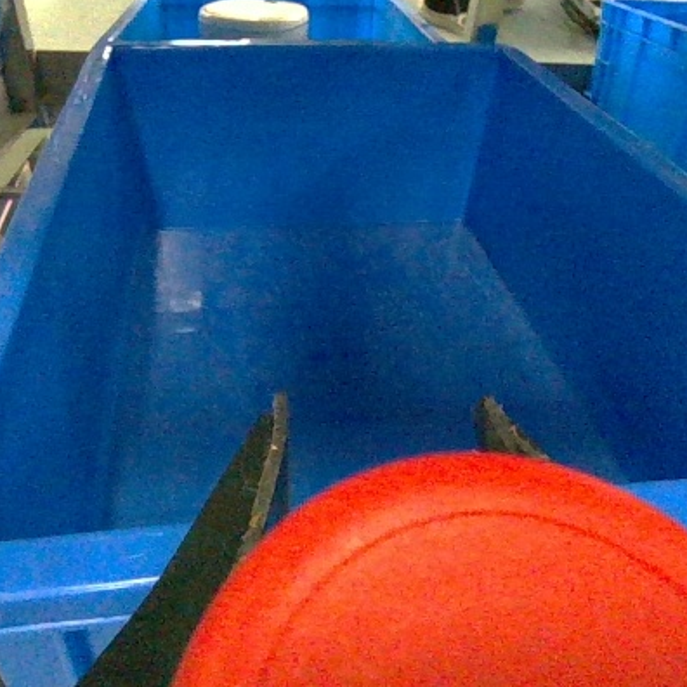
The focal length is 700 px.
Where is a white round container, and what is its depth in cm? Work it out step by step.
Pixel: (264, 19)
Endpoints: (200, 17), (307, 20)
Apparent size = √((307 − 200)² + (20 − 17)²) = 107 px
Physical size ≈ 13.7 cm
Depth = focal length × physical size / apparent size = 700 × 13.7 / 107 = 89.6 cm
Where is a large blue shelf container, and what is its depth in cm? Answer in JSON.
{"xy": [389, 235], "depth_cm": 66.1}
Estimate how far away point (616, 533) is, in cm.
7.2
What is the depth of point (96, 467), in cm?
38.7
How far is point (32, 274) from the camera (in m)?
0.286
